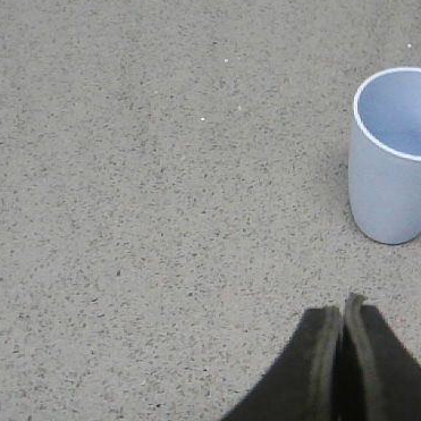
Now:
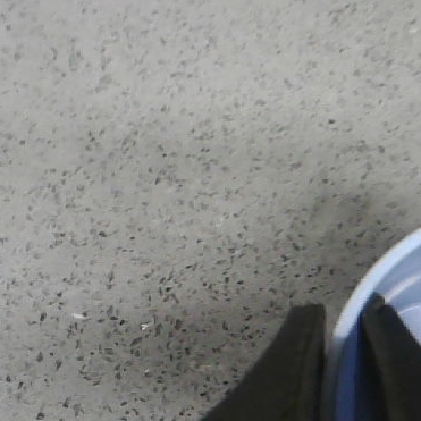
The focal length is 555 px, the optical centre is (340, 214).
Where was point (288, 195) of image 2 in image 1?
[324, 136]
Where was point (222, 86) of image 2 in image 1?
[291, 94]
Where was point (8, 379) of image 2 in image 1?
[190, 197]
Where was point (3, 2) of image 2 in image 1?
[190, 62]
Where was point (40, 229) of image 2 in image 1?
[205, 143]
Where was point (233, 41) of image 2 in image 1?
[296, 78]
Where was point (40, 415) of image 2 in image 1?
[204, 212]
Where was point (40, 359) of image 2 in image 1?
[205, 190]
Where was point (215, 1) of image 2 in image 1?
[288, 63]
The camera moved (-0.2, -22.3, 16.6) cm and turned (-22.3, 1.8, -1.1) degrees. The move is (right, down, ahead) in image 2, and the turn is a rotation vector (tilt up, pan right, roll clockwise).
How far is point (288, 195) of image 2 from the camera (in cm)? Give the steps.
Same point in image 1: (324, 136)
Lens distortion: small
Without the rotation = (324, 136) rotated by (22.3, -1.8, 1.1) degrees = (307, -111)
Parallax in y = -111 - 195 = -306 px
Pixels from centre = -111 - 214 = -325 px
Depth = (focal length × move down - pixels from centre × move ahead) / parallax = (555 × (-22.3) - (-325) × 16.6) / (-306) = (-12376.5 - (-5395)) / (-306) = -6981.5 / (-306) = 22.8 cm
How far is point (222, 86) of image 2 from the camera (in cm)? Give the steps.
Same point in image 1: (291, 94)
Lens distortion: small
Without the rotation = (291, 94) rotated by (22.3, -1.8, 1.1) degrees = (267, -170)
Parallax in y = -170 - 86 = -256 px
Pixels from centre = -170 - 214 = -384 px
Depth = (focal length × move down - pixels from centre × move ahead) / parallax = (555 × (-22.3) - (-384) × 16.6) / (-256) = (-12376.5 - (-6374.4)) / (-256) = -6002.1 / (-256) = 23.4 cm
